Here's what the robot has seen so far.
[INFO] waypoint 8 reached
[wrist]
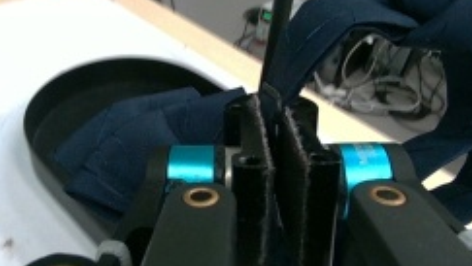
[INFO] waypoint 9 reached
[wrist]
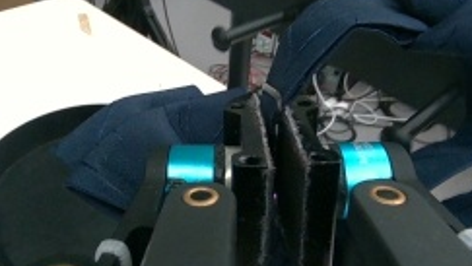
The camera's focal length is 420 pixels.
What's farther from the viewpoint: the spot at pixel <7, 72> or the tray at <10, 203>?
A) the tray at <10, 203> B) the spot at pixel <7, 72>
B
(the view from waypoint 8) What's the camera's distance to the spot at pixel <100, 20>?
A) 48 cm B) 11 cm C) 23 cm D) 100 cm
A
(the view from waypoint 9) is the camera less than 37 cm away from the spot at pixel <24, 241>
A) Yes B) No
A
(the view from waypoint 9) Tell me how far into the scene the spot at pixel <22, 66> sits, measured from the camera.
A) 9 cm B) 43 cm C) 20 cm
B
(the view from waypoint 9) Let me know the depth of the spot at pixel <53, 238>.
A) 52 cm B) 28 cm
B
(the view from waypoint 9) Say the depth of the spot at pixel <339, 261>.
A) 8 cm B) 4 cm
A
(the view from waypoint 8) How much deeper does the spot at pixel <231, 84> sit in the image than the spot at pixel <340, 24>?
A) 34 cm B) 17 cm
A
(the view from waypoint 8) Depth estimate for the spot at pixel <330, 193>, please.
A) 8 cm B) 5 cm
A
